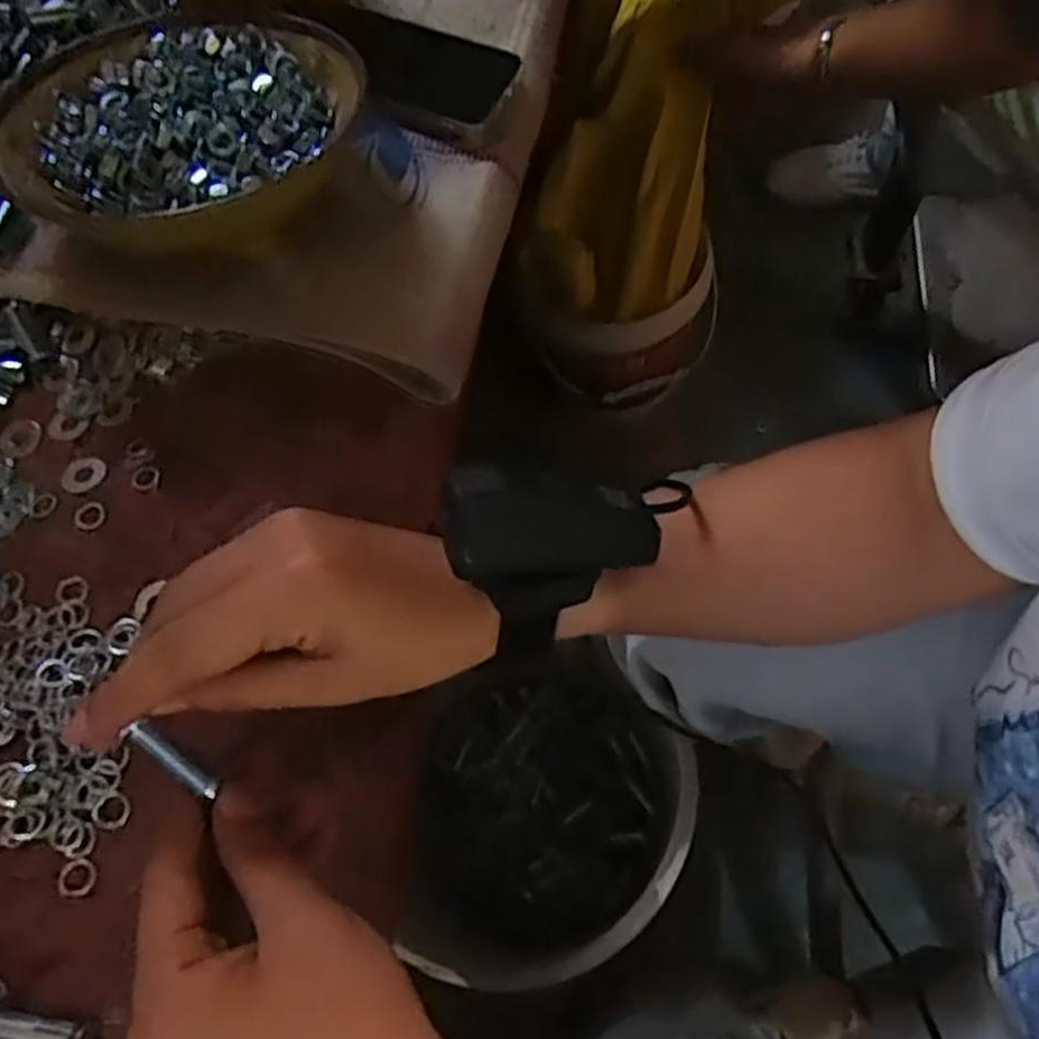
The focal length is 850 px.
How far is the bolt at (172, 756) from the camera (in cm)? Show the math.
Edges: (129, 726), (216, 797)
True span ≈ 3.5 cm
Span in pixels = √((216 - 129)² + (797 - 726)²) = 112 px
Distance from the camera = focal length · true span / span in pixels = 850 · 3.5 / 112 = 26.6 cm
